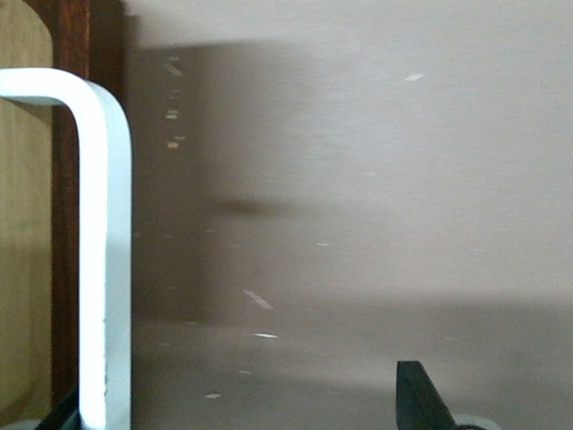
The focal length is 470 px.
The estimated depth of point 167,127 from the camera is 11 inches.
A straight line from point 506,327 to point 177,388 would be 7 inches long.
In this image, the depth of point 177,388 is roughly 11 inches.
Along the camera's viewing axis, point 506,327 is 9 inches out.
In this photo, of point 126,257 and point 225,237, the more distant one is point 225,237.
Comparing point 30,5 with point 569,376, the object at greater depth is point 569,376.
